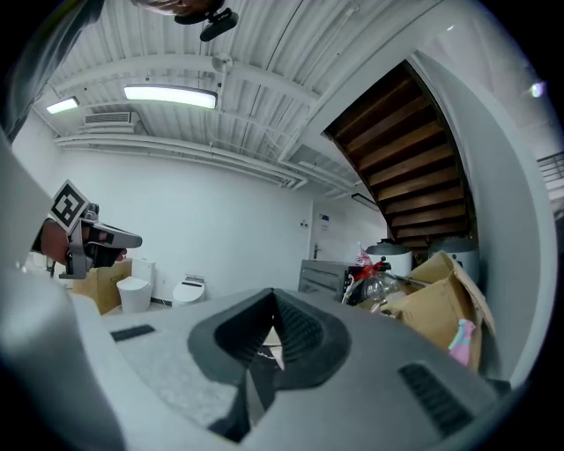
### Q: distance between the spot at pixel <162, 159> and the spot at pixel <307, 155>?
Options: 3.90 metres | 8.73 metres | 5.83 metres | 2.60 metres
2.60 metres

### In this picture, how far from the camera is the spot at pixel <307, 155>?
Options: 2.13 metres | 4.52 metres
2.13 metres

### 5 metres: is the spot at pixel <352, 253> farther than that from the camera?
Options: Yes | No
No

